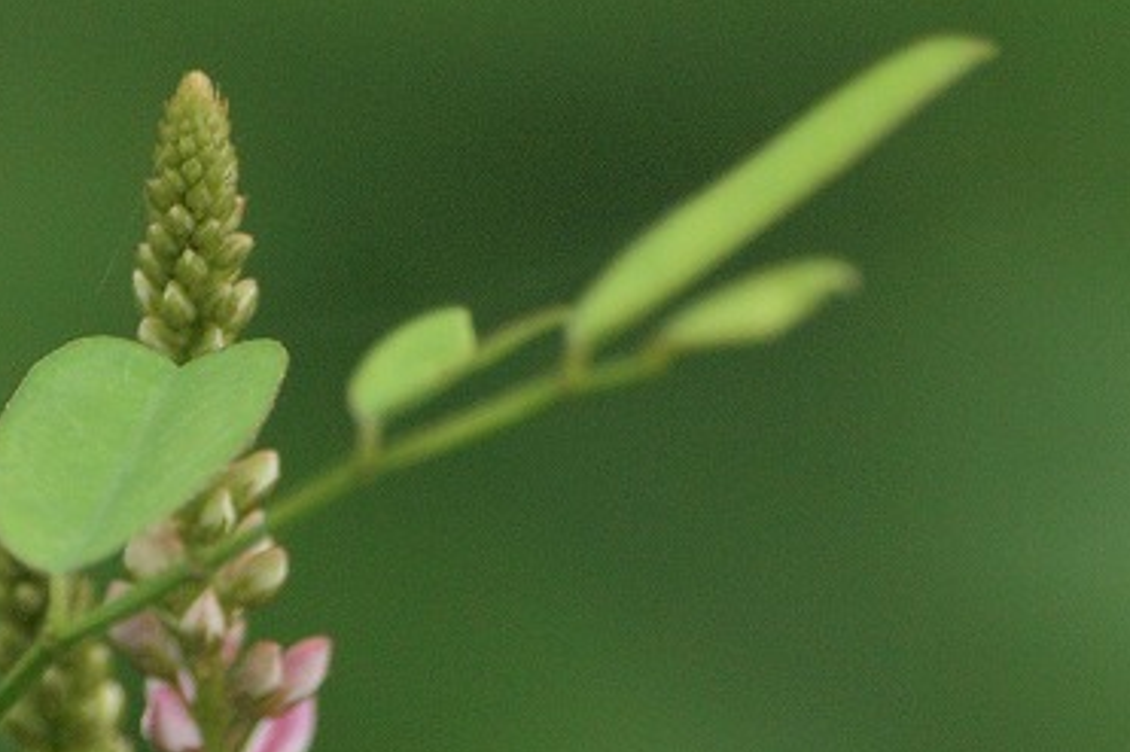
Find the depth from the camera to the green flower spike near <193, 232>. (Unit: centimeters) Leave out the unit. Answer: 18.3
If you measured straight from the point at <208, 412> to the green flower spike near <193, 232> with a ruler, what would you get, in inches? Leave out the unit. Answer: 0.3
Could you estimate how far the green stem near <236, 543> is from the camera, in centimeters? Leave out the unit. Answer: 18.0
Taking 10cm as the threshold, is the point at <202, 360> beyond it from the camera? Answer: Yes.
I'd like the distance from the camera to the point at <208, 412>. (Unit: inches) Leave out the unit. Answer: 7.2
